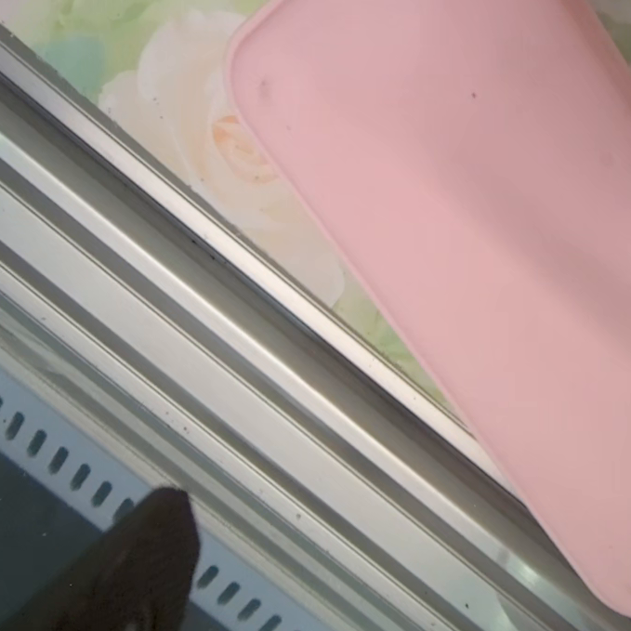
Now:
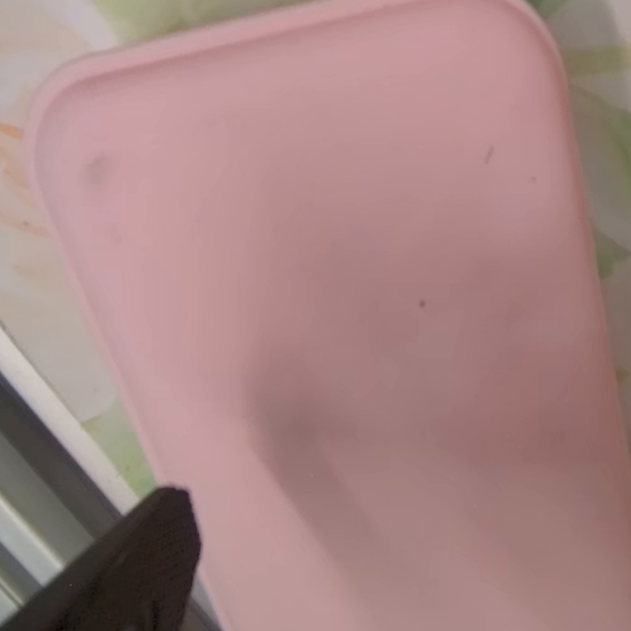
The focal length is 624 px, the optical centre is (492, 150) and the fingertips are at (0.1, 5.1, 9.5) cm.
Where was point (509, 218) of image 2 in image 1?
[504, 8]
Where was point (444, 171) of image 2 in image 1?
out of view
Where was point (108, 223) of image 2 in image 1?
[281, 119]
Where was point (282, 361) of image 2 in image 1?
[409, 171]
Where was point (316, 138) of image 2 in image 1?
[370, 12]
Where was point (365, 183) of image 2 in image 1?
[409, 27]
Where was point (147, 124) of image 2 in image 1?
[279, 48]
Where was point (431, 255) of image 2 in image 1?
[466, 56]
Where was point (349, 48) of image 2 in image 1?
out of view
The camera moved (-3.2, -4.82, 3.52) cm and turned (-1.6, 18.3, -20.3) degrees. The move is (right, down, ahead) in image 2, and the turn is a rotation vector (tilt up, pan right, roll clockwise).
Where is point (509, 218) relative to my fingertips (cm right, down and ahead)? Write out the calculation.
Match in image 1: (504, 8)
Lens distortion: small
Without the rotation = (504, 8) rotated by (1.6, -18.3, 20.3) degrees = (358, -38)
Shift in y = -38 - 218 = -256 px
Pixels from centre = -38 - 150 = -188 px
Depth = (focal length * move down - pixels from centre * move ahead) / shift = (624 * (-4.82) - (-188) * 3.52) / (-256) = (-3007.68 - (-661.76)) / (-256) = -2345.92 / (-256) = 9.2 cm
Right of the camera = (x - centre x) * depth / focal length = (509 - 492) * 9.2 / 624 = 0.3 cm
Down from the camera = (y - centre y) * depth / focal length = (218 - 150) * 9.2 / 624 = 1.0 cm
Offset = (right, down, depth) - fingertips = (0.3, 1.0, 9.2) - (0.1, 5.1, 9.5) = (0.2, -4.1, -0.3) cm
Between the fingers? no
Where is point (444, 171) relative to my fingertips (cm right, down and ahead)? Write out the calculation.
Match in image 1: out of view, so can't triangulate
Depth ~ 9.6 cm
Right of the camera = (x - centre x) * depth / focal length = (444 - 492) * 9.6 / 624 = -0.7 cm
Down from the camera = (y - centre y) * depth / focal length = (171 - 150) * 9.6 / 624 = 0.3 cm
Offset = (right, down, depth) - fingertips = (-0.7, 0.3, 9.6) - (0.1, 5.1, 9.5) = (-0.8, -4.8, 0.1) cm
Between the fingers? no
